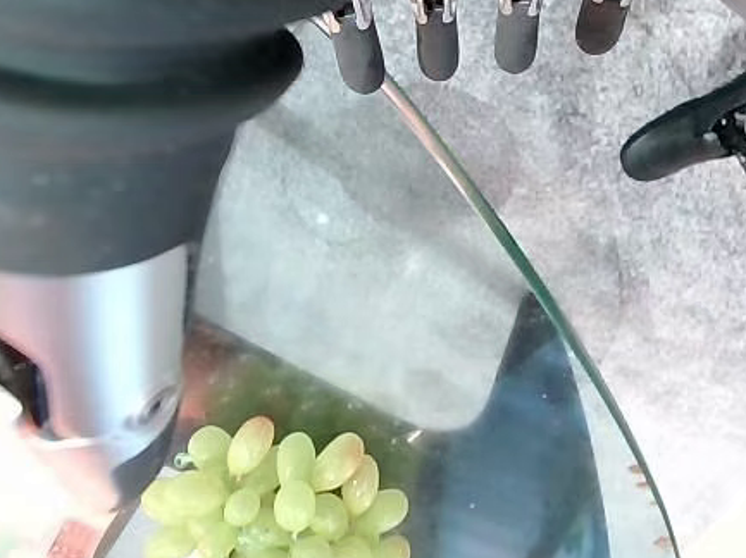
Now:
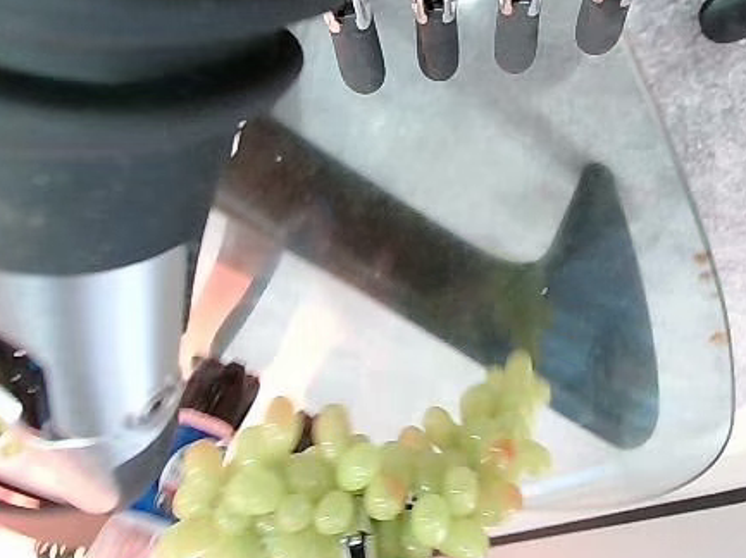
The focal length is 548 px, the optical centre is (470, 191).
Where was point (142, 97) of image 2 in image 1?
on the gripper
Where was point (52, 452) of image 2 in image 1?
on the gripper
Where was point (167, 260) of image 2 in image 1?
on the gripper
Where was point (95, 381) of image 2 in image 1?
on the gripper
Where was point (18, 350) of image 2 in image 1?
on the gripper
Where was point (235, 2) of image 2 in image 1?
on the gripper
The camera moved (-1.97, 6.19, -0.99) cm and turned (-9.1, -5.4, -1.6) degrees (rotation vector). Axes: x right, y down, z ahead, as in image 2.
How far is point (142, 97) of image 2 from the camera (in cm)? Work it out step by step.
In image 1: it moves with the camera, so can't triangulate
Depth by eye ≈ 5.3 cm
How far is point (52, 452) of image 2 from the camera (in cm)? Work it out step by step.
In image 1: it moves with the camera, so can't triangulate
Depth by eye ≈ 10.9 cm
